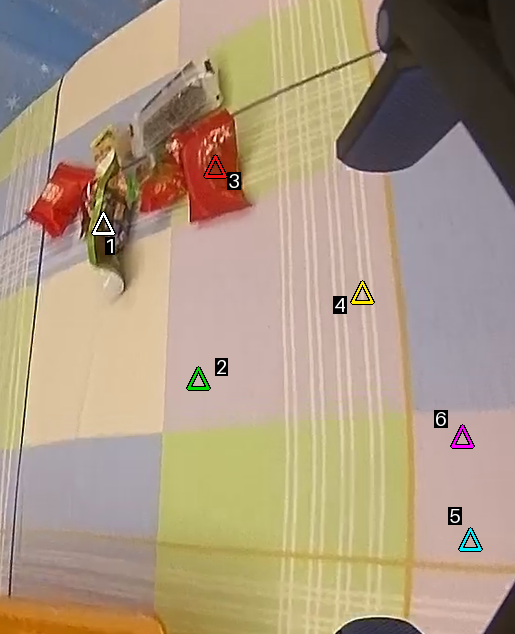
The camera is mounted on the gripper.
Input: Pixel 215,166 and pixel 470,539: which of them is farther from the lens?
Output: Pixel 215,166 is further.
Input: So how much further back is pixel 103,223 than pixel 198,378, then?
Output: Depth difference is 2.9 inches.
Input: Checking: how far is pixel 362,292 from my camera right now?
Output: It's 14.3 inches away.
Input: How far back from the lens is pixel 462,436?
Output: Around 11.9 inches.
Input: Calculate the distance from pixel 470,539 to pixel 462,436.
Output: Around 1.9 inches.
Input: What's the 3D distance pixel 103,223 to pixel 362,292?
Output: Close to 8.8 inches.
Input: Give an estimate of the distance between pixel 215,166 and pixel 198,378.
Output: 5.3 inches
